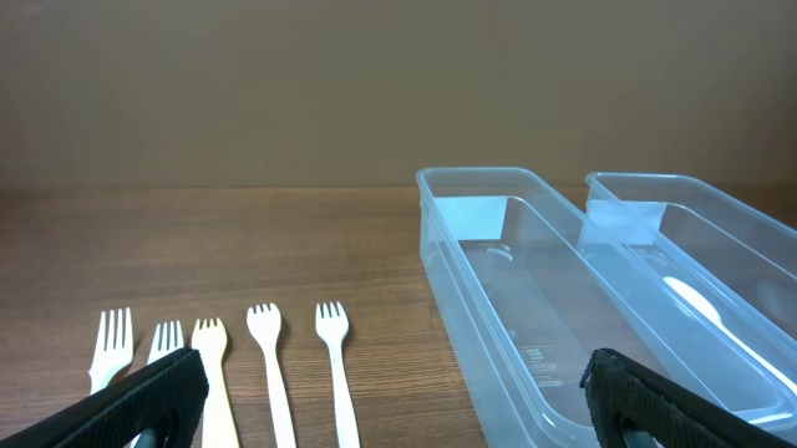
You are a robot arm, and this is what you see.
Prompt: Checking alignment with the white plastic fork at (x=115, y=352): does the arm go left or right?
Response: Left, no doubt.

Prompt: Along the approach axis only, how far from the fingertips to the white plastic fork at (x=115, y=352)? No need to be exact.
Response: Estimated 17 cm.

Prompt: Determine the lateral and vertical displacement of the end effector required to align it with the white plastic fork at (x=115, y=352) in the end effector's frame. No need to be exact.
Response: It's 23 cm left and 16 cm down.

